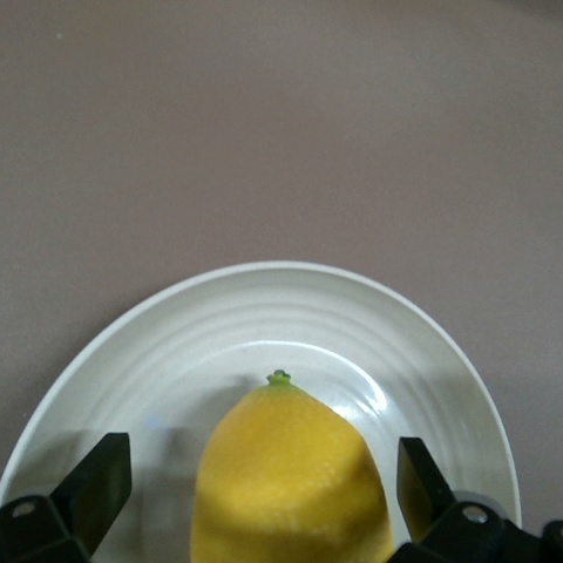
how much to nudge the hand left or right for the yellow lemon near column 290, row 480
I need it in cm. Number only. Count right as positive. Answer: +1.0
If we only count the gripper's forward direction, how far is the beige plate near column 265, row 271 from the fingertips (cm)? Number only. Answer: 1.5
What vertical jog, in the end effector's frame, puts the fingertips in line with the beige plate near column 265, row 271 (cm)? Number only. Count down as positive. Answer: -6.7
